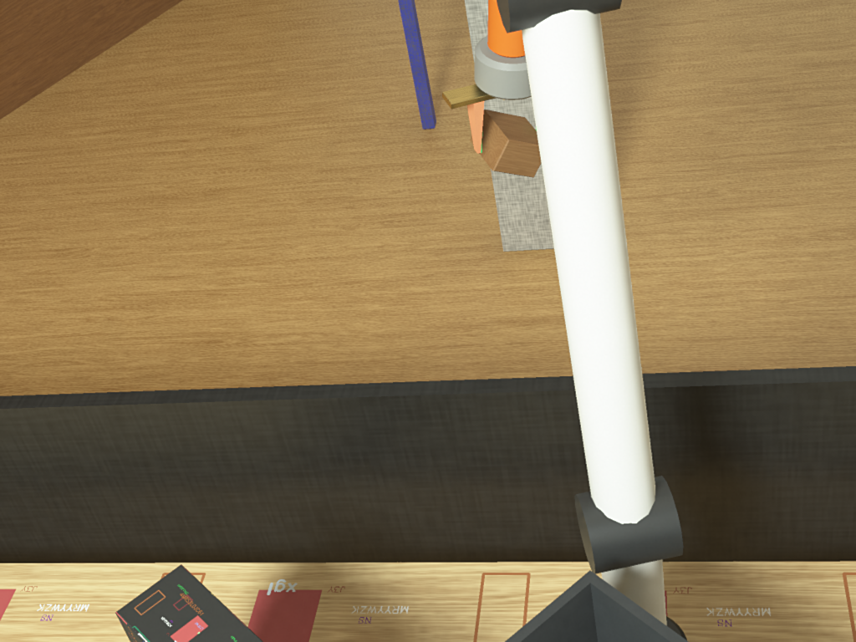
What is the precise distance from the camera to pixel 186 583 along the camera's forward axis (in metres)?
0.916

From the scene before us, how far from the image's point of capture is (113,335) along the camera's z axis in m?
2.614

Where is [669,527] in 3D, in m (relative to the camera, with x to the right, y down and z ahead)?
(0.178, 0.152, 0.873)

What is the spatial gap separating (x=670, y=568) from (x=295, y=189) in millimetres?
2047

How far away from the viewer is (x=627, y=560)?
2.890 feet

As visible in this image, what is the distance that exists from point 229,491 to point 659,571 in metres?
0.512

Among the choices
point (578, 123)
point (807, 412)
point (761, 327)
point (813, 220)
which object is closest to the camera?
point (578, 123)

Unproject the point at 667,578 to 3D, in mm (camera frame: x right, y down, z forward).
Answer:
(220, 236, 1087)

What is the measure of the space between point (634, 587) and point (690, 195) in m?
1.875

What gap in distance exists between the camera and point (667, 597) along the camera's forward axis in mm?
1070

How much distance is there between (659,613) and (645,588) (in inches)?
1.64

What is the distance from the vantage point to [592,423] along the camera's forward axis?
2.751 feet

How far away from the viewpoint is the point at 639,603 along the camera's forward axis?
3.029ft

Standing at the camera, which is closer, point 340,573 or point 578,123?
point 578,123

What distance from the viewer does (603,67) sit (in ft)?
2.371

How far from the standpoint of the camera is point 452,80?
3.311 metres

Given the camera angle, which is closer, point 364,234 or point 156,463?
point 156,463
